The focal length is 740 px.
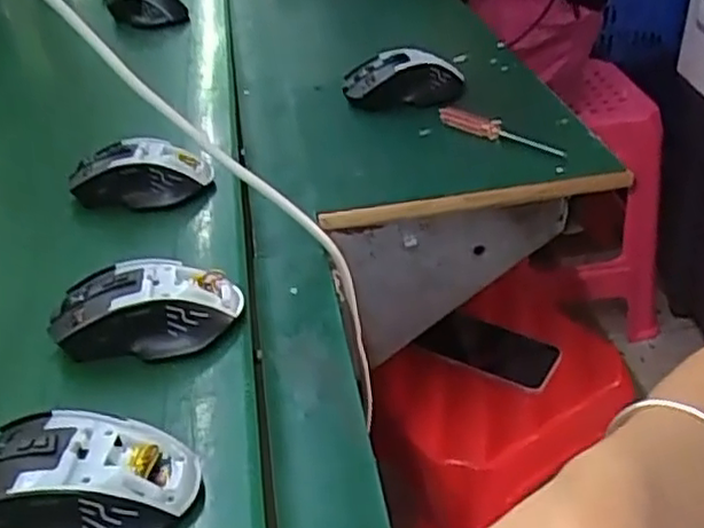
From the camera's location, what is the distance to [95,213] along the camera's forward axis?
0.615m

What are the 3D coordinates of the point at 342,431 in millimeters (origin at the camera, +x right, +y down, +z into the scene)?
(-5, 86, 380)

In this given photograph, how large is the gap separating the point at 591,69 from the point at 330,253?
999 mm

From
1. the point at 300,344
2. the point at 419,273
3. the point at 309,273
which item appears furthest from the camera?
the point at 419,273

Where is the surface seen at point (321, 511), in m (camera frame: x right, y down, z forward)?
(-0.014, 0.116, 0.346)

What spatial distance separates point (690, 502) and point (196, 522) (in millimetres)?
216

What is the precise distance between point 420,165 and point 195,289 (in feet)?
0.874

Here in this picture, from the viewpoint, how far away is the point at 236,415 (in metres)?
0.412

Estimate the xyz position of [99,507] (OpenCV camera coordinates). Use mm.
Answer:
(-115, 111, 335)

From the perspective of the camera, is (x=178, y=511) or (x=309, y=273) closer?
(x=178, y=511)

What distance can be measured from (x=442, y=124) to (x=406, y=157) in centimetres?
4.5

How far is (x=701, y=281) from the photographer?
5.056ft

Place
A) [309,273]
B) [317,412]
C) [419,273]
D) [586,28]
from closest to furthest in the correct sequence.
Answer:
1. [317,412]
2. [309,273]
3. [419,273]
4. [586,28]

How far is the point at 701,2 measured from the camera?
1177mm

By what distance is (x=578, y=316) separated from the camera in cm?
147.7

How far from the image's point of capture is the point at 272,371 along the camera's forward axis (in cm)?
42.1

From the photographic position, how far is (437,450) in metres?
0.766

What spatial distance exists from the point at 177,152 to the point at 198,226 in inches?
2.58

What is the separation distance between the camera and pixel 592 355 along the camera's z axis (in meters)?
0.862

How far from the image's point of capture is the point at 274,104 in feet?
2.404

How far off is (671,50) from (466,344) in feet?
2.900

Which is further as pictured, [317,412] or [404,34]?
[404,34]

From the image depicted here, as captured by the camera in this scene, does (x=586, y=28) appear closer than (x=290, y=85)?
No
